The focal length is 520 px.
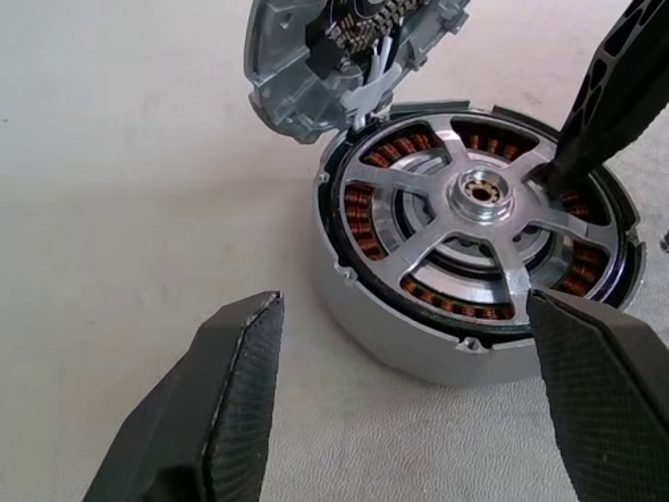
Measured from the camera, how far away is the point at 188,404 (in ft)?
0.214

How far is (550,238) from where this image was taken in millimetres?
151

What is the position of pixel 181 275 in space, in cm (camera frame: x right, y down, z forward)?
(-5.1, 0.8, 17.6)

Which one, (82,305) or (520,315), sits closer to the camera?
(520,315)

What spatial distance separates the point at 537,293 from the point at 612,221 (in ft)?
0.199

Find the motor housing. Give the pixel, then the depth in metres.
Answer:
[475, 264], 0.143 metres

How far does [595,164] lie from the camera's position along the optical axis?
0.150m

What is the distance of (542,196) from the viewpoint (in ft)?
0.514

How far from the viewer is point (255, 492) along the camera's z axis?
3.09 inches

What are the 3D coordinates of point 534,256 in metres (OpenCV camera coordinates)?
(0.058, 0.002, 0.147)

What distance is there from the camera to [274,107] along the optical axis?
0.123 metres

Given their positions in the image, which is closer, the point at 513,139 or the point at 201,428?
the point at 201,428

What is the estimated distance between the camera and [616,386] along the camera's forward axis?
6.7cm

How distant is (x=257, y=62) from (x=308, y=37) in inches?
0.61

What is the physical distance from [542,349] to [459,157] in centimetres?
7.7

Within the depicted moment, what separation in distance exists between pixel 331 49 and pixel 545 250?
0.083 meters

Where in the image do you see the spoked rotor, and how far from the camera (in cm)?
[481, 225], 14.6 cm

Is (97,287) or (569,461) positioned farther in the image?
(97,287)

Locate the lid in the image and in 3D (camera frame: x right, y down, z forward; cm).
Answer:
(368, 13), at (0.9, -6.0, 13.0)

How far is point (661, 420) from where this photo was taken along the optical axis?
59mm
